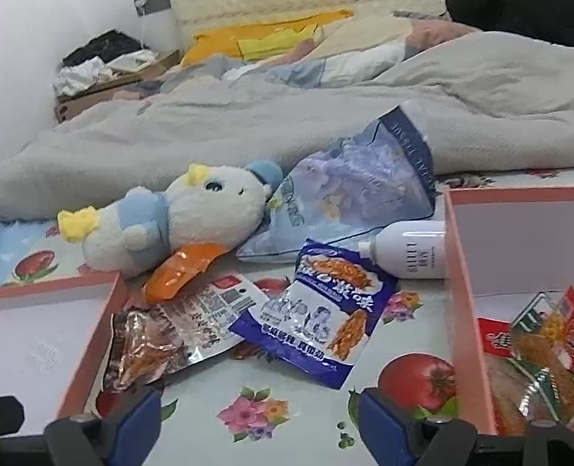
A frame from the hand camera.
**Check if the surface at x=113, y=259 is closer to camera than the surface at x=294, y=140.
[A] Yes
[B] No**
A

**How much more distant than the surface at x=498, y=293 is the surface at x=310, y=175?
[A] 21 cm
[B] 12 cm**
B

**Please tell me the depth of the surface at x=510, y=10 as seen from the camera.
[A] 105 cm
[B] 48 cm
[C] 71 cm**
A

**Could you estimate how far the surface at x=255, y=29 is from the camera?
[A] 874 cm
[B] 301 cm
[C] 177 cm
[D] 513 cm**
C

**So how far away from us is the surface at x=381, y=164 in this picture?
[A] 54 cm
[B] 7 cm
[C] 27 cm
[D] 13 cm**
A

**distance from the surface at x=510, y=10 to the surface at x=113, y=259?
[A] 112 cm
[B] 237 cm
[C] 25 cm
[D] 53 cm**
A

